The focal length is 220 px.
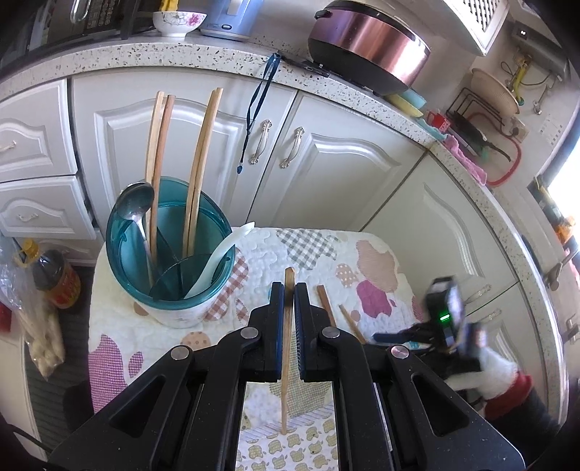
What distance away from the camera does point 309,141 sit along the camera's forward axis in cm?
45.4

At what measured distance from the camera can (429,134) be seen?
0.472 metres

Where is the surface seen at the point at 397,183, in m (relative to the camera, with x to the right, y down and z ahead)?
(0.359, -0.174, 0.651)

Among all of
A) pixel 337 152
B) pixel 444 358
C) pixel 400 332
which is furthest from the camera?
pixel 337 152

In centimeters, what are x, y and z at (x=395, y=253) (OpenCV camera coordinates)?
(36.1, 5.3, 68.2)

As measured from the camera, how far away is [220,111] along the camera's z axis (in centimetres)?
34.9

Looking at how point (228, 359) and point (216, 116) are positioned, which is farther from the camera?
point (216, 116)

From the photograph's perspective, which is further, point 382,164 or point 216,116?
point 382,164

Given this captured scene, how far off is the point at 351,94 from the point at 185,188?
13.87 inches

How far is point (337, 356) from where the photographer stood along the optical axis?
0.067 meters

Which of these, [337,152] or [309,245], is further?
[337,152]

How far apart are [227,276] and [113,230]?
113 mm

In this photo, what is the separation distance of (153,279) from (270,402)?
0.201m

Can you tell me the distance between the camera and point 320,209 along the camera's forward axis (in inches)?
26.50

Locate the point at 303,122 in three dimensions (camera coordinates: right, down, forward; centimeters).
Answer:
(3.5, -23.3, 41.1)

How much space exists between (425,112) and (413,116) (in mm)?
300

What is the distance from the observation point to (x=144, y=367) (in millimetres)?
189

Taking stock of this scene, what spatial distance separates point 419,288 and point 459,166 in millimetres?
378

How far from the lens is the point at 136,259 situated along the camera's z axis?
0.610ft

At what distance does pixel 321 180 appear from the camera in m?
0.566

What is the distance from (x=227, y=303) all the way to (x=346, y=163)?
0.437 meters

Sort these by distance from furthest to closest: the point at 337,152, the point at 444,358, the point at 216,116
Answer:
the point at 337,152 > the point at 216,116 > the point at 444,358

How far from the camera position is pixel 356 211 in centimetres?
72.8
